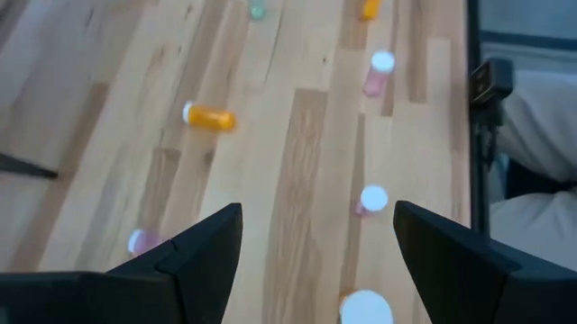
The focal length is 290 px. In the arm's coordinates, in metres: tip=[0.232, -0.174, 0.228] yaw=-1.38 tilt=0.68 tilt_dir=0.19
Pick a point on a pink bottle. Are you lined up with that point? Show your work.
Pink bottle: pixel (383, 58)
Where the gripper would land if lowered vertically: (301, 249)
Gap right in the picture ≈ 0.098 m
Gap up in the picture ≈ 0.214 m
Picture right, in the arm's axes = (cos(yaw), sin(yaw)) = (cos(-1.38), sin(-1.38)) = (0.190, -0.982)
Picture up, in the arm's axes = (-sin(yaw), cos(yaw)) = (0.982, 0.190)
Move = gap right × picture right + gap up × picture up = 0.098 × (0.190, -0.982) + 0.214 × (0.982, 0.190) = (0.229, -0.056) m
Goal = tip + move = (0.232, -0.174) + (0.229, -0.056) = (0.461, -0.230) m
Distance to move = √(0.229² + (-0.056)²) = 0.236 m
Lined up (within 0.02 m)? 0.236 ≥ 0.02, so no
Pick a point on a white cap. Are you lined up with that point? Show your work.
White cap: pixel (365, 309)
Where the gripper would land if lowered vertically: (301, 249)
Gap right in the picture ≈ 0.056 m
Gap up in the picture ≈ -0.056 m
Picture right, in the arm's axes = (cos(yaw), sin(yaw)) = (cos(-1.38), sin(-1.38)) = (0.190, -0.982)
Picture up, in the arm's axes = (-sin(yaw), cos(yaw)) = (0.982, 0.190)
Move = gap right × picture right + gap up × picture up = 0.056 × (0.190, -0.982) + (-0.056) × (0.982, 0.190) = (-0.044, -0.066) m
Goal = tip + move = (0.232, -0.174) + (-0.044, -0.066) = (0.188, -0.240) m
Distance to move = √((-0.044)² + (-0.066)²) = 0.079 m
Lined up (within 0.02 m)? 0.079 ≥ 0.02, so no
